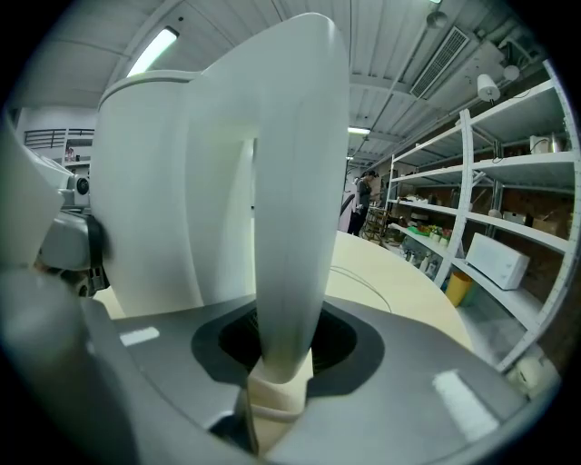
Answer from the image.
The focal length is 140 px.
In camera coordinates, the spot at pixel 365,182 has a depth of 97.0 in.
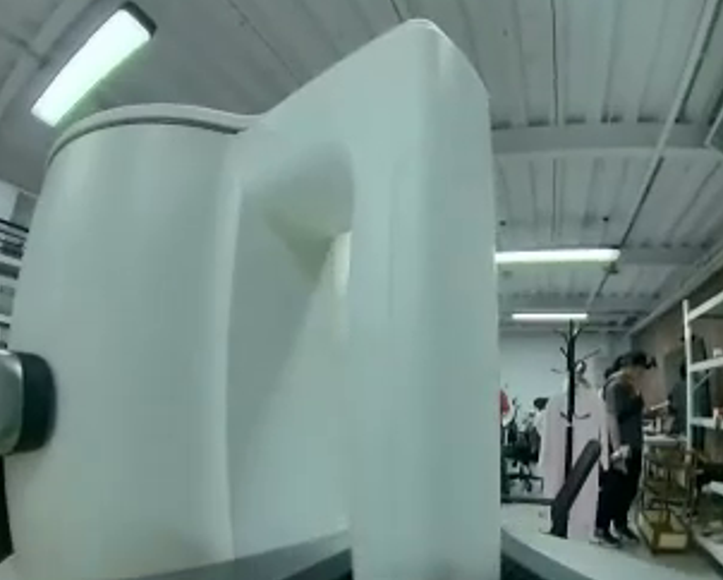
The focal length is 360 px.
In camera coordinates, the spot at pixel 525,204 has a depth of 123.8 in.
